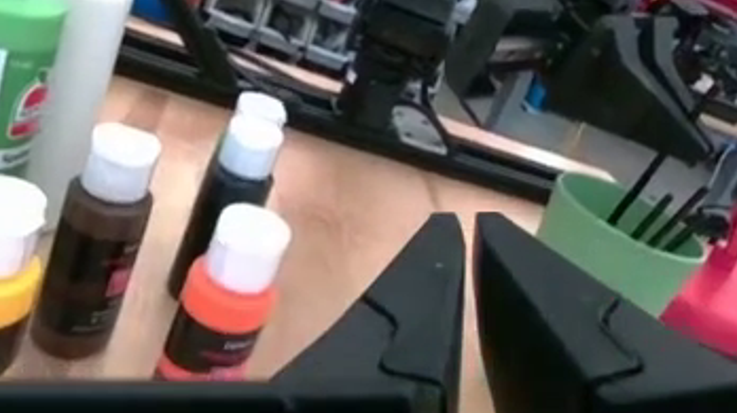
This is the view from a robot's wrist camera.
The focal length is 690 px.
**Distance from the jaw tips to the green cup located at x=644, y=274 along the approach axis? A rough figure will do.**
19 centimeters

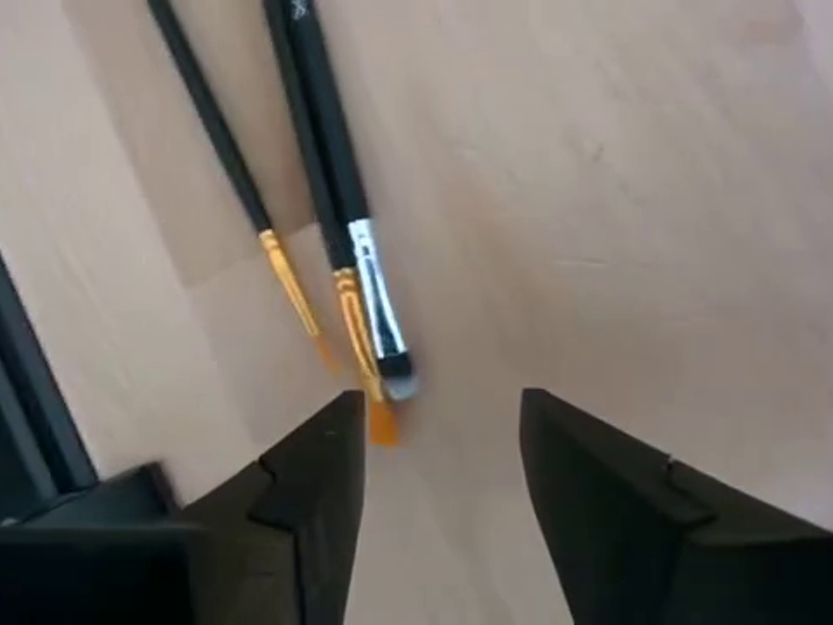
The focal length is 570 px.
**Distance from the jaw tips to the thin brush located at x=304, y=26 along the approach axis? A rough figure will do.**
4 centimeters

